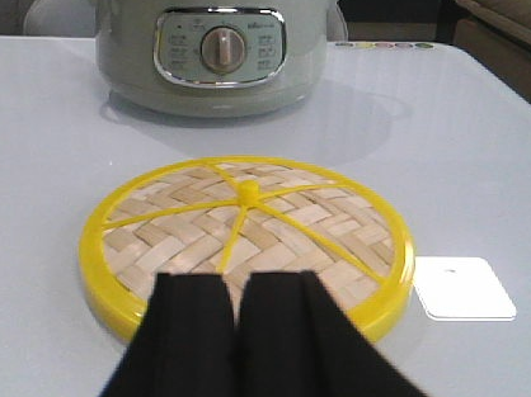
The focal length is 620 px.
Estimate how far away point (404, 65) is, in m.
0.81
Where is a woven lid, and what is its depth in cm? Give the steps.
Location: (231, 216)
Edges: (80, 246), (412, 248)
Size in pixels = sqrt((412 - 80)**2 + (248 - 246)**2) = 332 px
True size ~ 21.5 cm
Depth = focal length * true size / size in pixels = 620 * 21.5 / 332 = 40.2 cm
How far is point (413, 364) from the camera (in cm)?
34.7
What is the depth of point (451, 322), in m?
0.38
